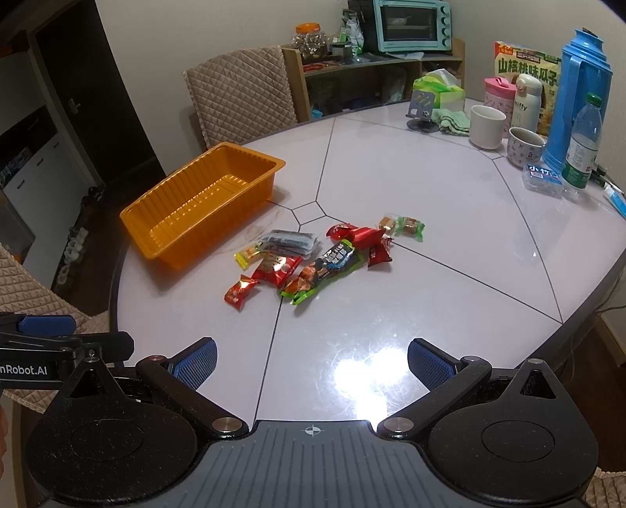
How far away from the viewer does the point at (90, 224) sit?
213.6 centimeters
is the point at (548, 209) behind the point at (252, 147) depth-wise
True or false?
false
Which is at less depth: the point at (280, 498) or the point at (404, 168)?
the point at (280, 498)
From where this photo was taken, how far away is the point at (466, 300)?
33.4 centimeters
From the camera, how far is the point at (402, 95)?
127.1 centimeters
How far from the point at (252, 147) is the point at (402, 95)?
103.4 centimeters
